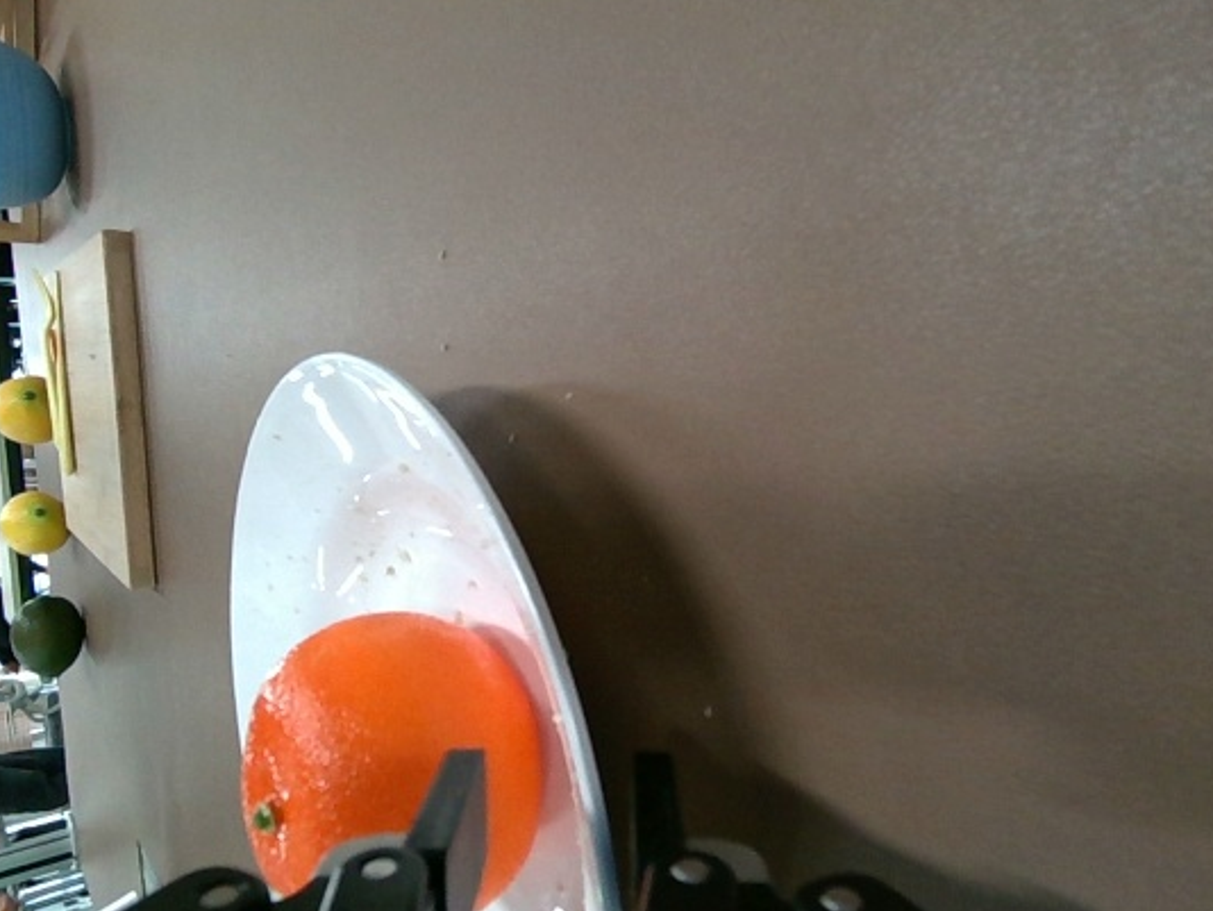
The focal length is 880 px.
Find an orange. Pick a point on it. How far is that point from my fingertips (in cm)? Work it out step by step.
Where the fingertips would meet: at (559, 807), depth ≈ 16.4 cm
Orange: at (366, 705), depth ≈ 17.3 cm
Forward = object depth − fingertip depth = 17.3 − 16.4 = 0.9 cm
Right of the fingertips ≈ -3.9 cm
Down from the fingertips ≈ -1.7 cm
Distance = √(forward² + right² + down²) = √(0.9² + (-3.9)² + (-1.7)²) = 4.3 cm
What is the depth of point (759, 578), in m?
0.16
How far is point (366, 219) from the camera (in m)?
0.28
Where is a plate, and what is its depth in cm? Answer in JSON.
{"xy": [371, 512], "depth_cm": 25.6}
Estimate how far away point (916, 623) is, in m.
0.14
